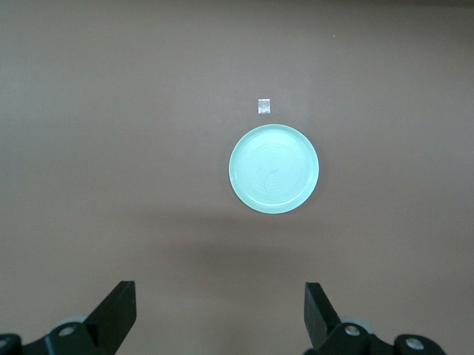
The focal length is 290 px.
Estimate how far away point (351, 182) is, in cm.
60.6
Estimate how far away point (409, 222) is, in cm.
61.1
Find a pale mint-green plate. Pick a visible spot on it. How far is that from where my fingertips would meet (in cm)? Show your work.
Where the fingertips would meet: at (221, 289), depth ≈ 16.4 cm
Pale mint-green plate: at (274, 164), depth ≈ 60.4 cm
Forward = object depth - fingertip depth = 60.4 - 16.4 = 44.0 cm
Right of the fingertips ≈ 8.4 cm
Down from the fingertips ≈ -9.6 cm
Distance = √(forward² + right² + down²) = √(44.0² + 8.4² + (-9.6)²) = 45.8 cm
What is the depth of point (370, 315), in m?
0.636
